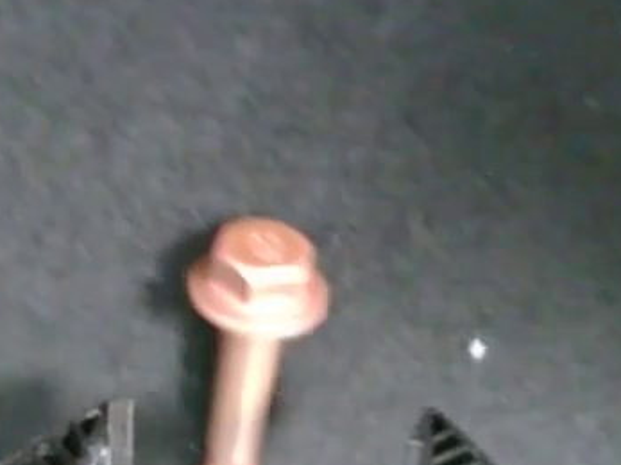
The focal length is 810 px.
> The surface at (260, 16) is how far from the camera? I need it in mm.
117
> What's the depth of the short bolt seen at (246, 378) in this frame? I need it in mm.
135
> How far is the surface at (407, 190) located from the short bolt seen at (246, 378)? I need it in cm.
4.2
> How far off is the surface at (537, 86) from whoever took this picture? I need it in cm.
13.9
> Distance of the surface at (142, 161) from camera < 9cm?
no
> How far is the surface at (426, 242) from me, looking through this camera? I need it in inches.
5.8
